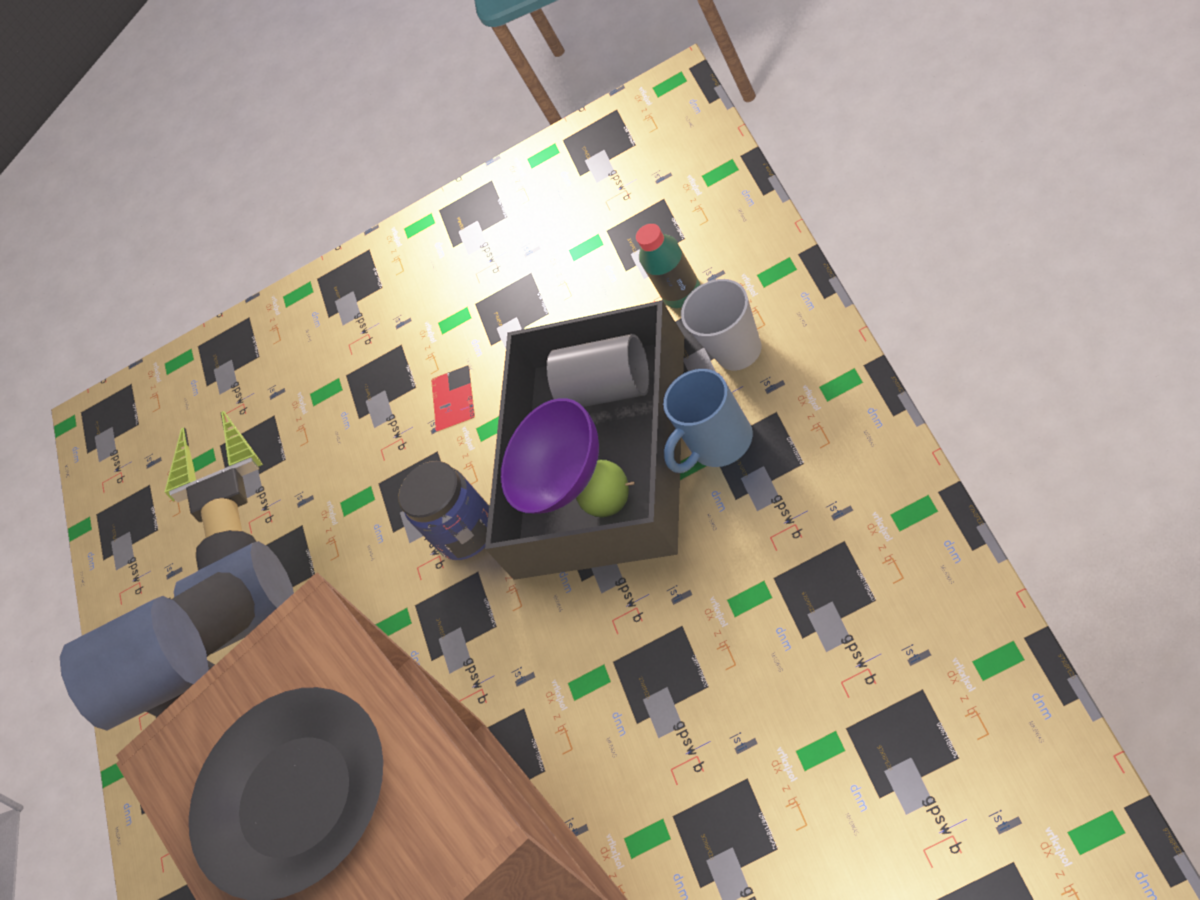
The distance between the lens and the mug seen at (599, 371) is 190 centimetres.
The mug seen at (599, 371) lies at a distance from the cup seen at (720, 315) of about 16 centimetres.
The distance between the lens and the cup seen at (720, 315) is 195 centimetres.
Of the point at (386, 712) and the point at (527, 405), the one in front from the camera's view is the point at (386, 712).
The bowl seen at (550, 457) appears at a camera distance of 190 centimetres.
